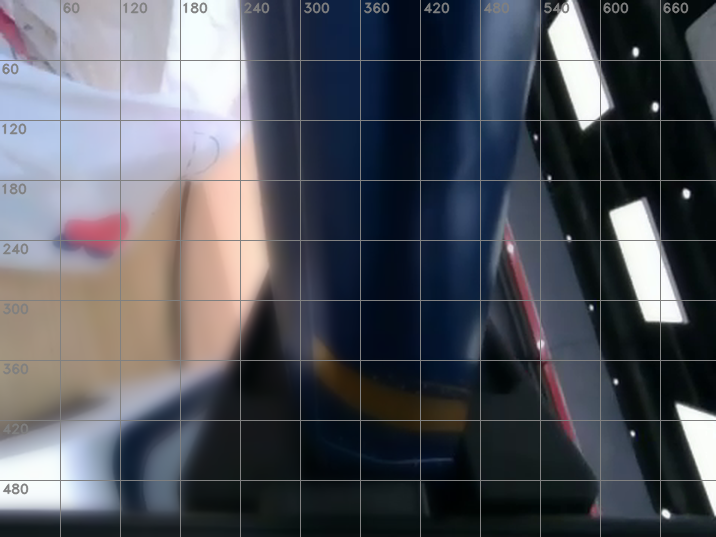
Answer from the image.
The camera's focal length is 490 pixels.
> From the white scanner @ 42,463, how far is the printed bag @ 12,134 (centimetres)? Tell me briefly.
Around 9.8 centimetres, point to point.
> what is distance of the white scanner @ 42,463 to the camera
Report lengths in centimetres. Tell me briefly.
Around 12.0 centimetres.
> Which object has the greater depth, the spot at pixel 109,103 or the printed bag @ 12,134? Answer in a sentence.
The farther one is the spot at pixel 109,103.
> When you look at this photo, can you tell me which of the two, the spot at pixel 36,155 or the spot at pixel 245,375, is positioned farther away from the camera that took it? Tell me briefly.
Probably the spot at pixel 36,155.
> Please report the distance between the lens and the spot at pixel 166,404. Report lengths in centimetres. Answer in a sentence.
I'd say 16.2 centimetres.
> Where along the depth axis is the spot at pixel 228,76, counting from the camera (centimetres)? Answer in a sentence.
Its depth is about 27.0 centimetres.
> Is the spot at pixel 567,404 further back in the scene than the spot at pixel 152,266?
Yes
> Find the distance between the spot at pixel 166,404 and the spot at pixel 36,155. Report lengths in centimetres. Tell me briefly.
9.2 centimetres or so.
